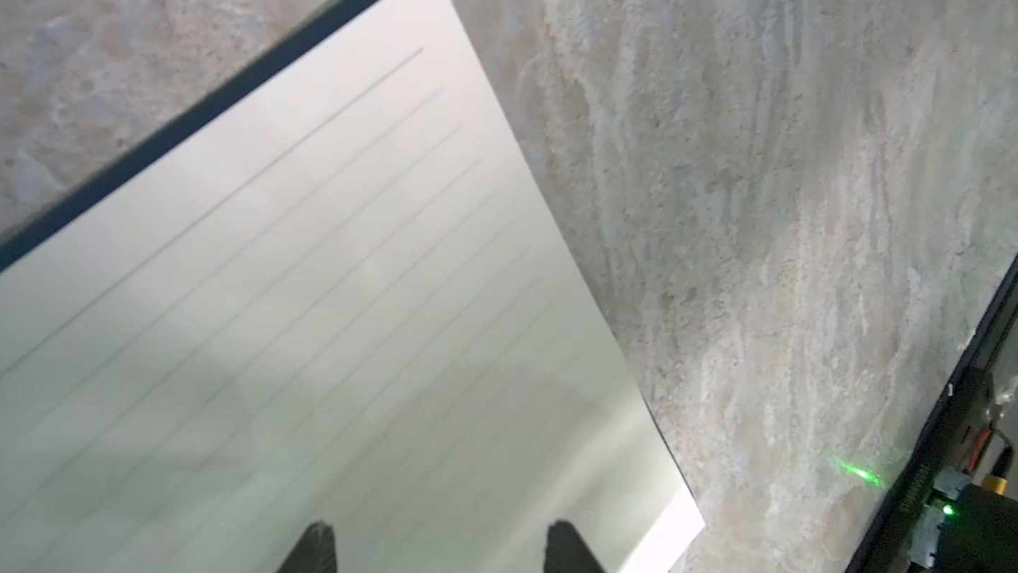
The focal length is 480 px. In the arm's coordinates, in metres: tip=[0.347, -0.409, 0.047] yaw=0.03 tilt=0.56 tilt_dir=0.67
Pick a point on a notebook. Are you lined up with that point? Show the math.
Notebook: at (307, 332)
Going straight down, the gripper lands at: (377, 451)
Error right in the image ≈ -0.017 m
Error up in the image ≈ 0.033 m
Image right, in the arm's axes = (cos(yaw), sin(yaw)) = (cos(0.03), sin(0.03)) = (1.000, 0.030)
Image up, in the arm's axes = (-sin(yaw), cos(yaw)) = (-0.030, 1.000)
Move = error right × image right + error up × image up = -0.017 × (1.000, 0.030) + 0.033 × (-0.030, 1.000) = (-0.018, 0.032) m
New position = tip + move = (0.347, -0.409) + (-0.018, 0.032) = (0.329, -0.377) m
Distance to move = √((-0.018)² + 0.032²) = 0.037 m
Lined up (within 0.02 m)? 0.037 ≥ 0.02, so no
